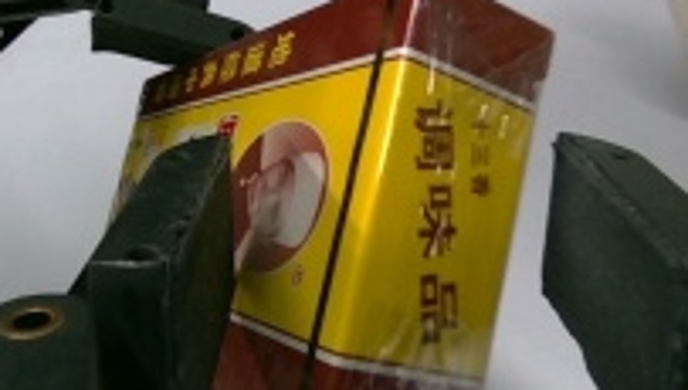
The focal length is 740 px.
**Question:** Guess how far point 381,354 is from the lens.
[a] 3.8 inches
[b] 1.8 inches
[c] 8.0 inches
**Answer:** [a]

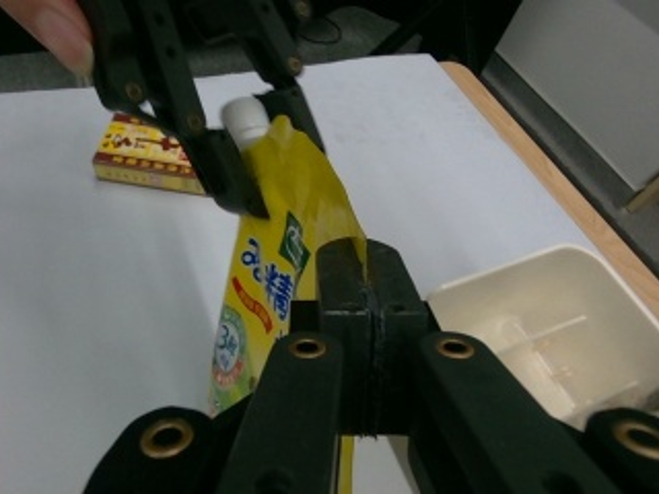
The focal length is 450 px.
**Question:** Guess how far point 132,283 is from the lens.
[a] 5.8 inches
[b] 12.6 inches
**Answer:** [b]

